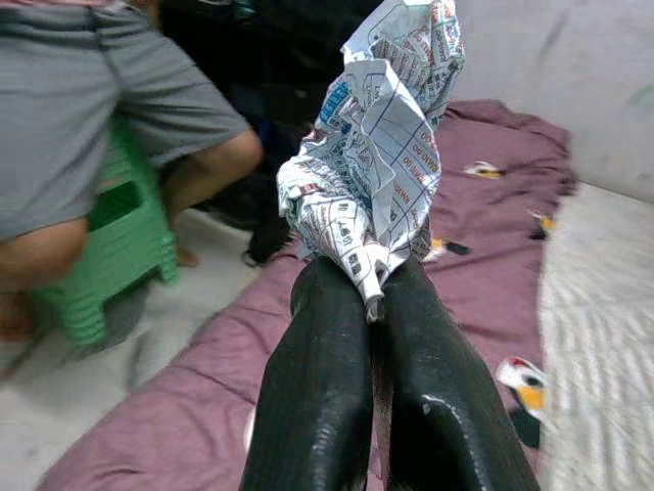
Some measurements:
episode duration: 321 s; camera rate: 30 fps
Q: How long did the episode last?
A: 321 s
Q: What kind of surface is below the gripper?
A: A purple cloth with a cartoon print
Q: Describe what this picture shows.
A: A black two-fingered gripper holds a crumpled sheet of printed paper above a purple cloth, while a person in grey shorts sits on a green plastic stool to the left.
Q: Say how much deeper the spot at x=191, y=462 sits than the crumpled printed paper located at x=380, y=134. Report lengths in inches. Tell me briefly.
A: Looks like 10.4 inches.
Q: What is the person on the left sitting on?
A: A green plastic stool
